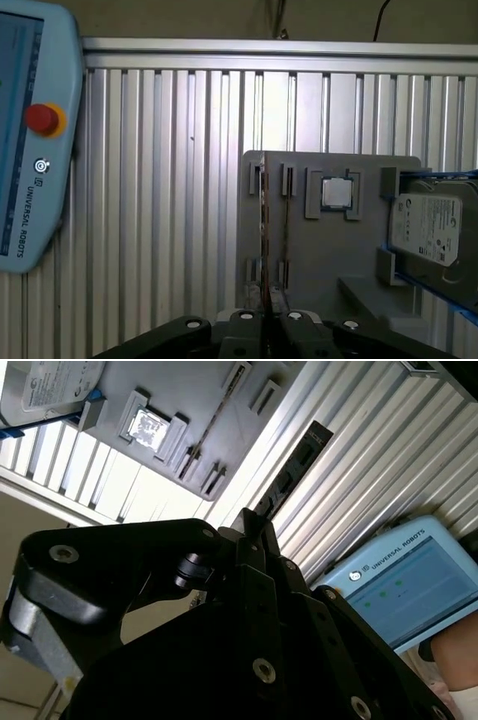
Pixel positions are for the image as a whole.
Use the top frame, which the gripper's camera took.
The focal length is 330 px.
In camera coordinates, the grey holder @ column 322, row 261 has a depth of 37.6cm.
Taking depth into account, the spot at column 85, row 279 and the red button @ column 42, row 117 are 19.0cm apart.
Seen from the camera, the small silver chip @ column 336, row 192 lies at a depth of 36.5cm.
